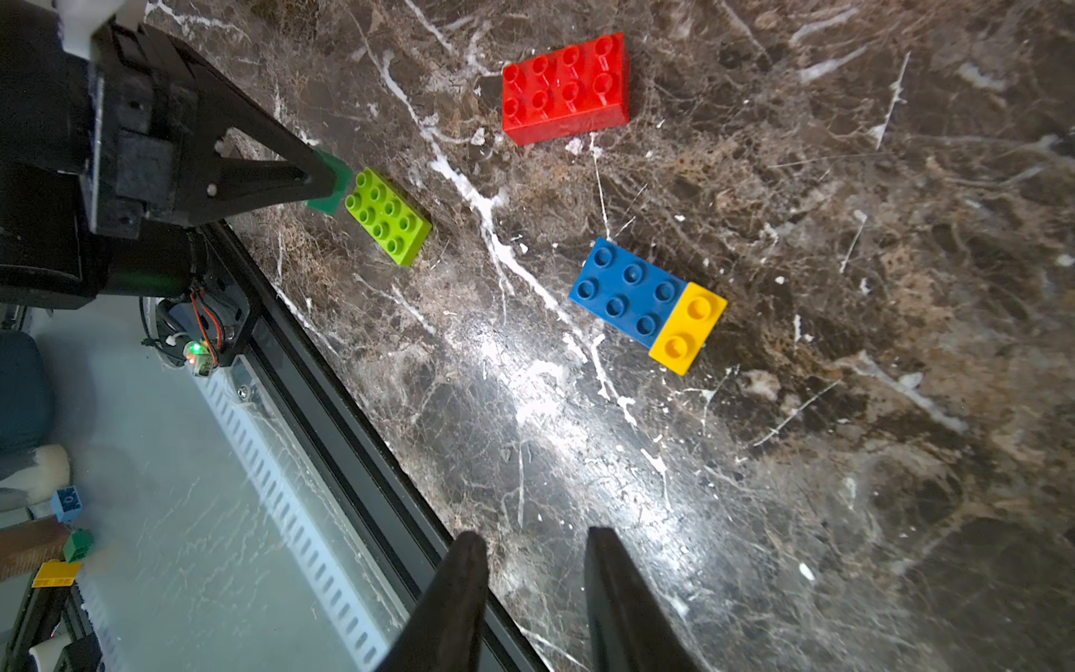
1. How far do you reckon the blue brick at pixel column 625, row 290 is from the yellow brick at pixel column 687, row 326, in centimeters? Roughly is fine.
4
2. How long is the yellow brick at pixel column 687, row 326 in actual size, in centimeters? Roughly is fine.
3
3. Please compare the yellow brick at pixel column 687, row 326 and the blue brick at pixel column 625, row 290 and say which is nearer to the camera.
yellow brick
